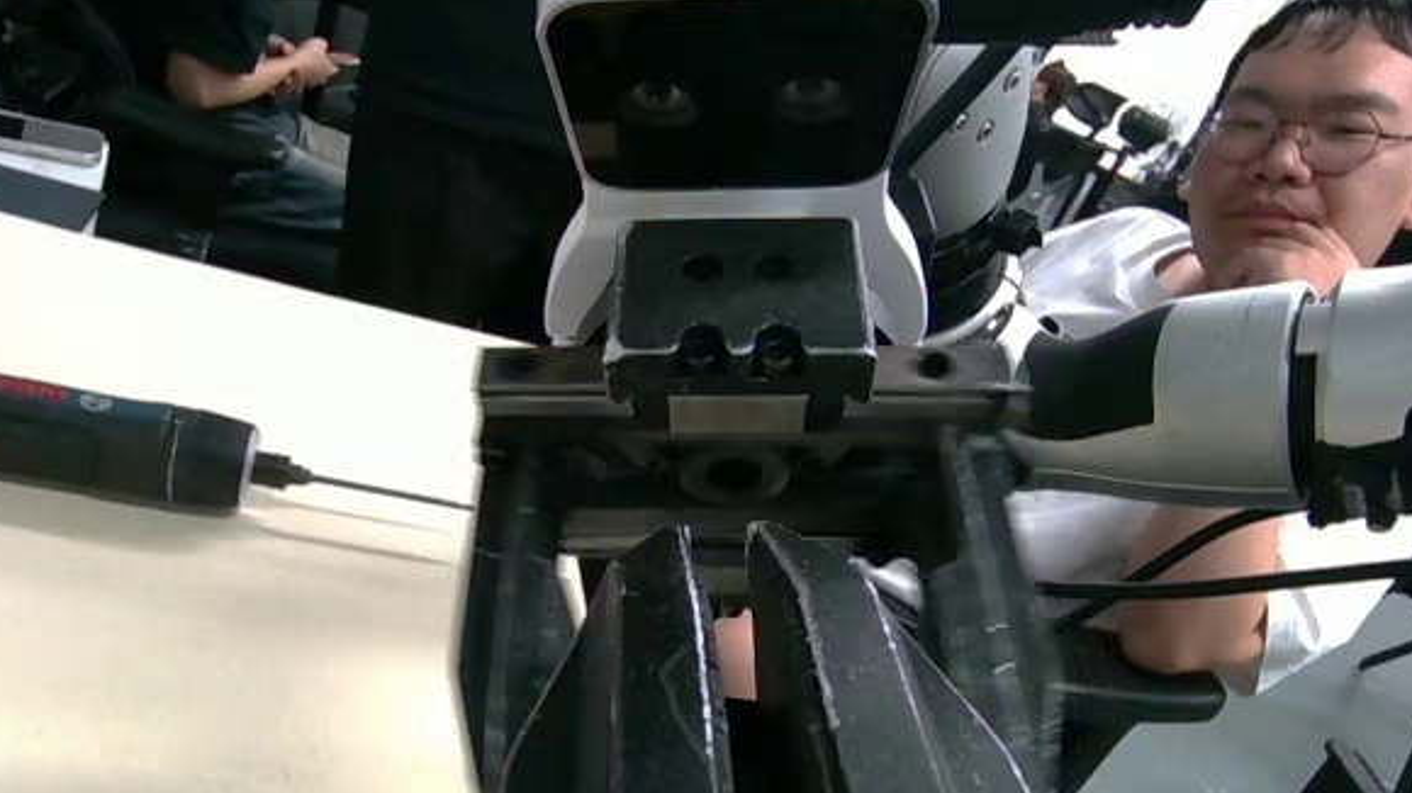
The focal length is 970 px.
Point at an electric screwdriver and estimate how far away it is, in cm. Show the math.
Location: (37, 429)
Edges: (155, 501), (172, 405)
Size in pixels = sqrt((172 - 155)^2 + (501 - 405)^2) = 97 px
Physical size ≈ 3.8 cm
Depth = focal length * physical size / size in pixels = 970 * 3.8 / 97 = 38.0 cm
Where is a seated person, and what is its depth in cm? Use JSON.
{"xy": [1242, 149], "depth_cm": 81.1}
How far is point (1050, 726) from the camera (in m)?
0.11
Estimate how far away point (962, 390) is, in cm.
13.4
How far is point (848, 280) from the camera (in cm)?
12.2
